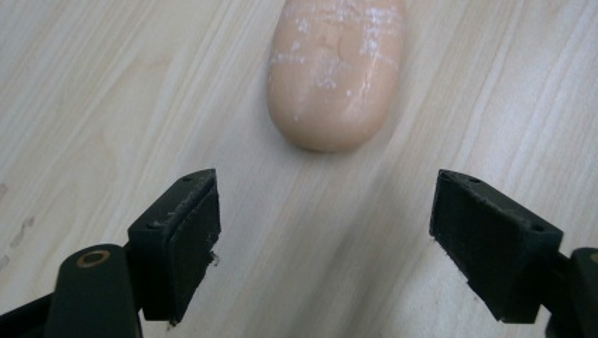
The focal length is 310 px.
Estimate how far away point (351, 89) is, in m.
0.123
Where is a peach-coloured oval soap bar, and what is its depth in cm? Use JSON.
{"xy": [337, 44], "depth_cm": 12.6}
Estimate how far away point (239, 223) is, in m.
0.146
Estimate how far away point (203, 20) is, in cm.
16.8
